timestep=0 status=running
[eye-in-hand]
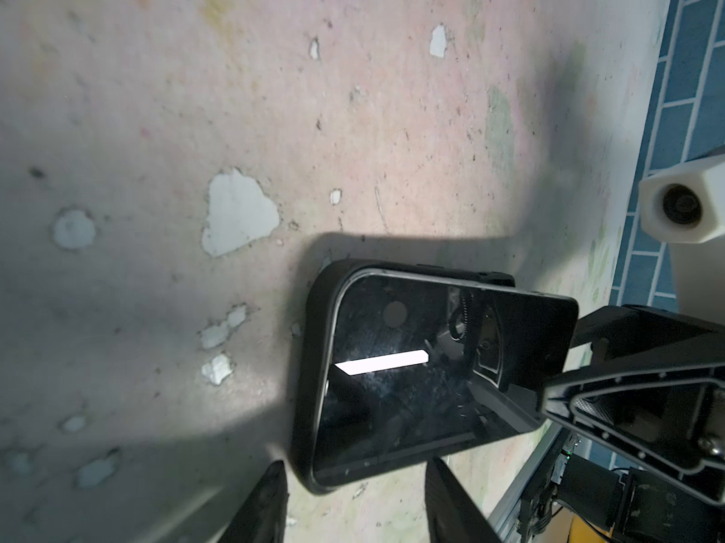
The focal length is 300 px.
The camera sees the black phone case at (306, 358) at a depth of 9.2 cm.
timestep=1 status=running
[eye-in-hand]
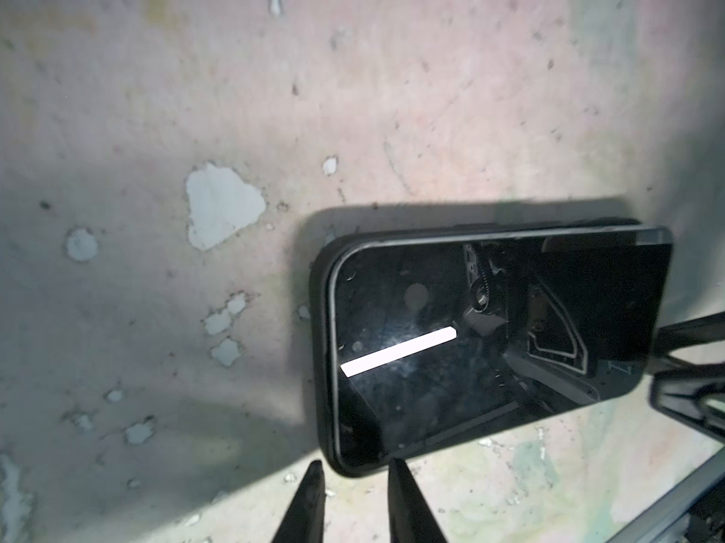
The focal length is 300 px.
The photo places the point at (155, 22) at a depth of 6.9 cm.
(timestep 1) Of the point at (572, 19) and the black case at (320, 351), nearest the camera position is the black case at (320, 351).
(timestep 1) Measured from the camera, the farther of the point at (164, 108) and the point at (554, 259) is the point at (554, 259).
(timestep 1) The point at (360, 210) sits 9.3 cm from the camera.
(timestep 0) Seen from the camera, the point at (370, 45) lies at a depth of 10.0 cm.
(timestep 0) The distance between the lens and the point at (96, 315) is 5.9 cm.
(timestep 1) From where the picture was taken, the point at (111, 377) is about 7.4 cm away.
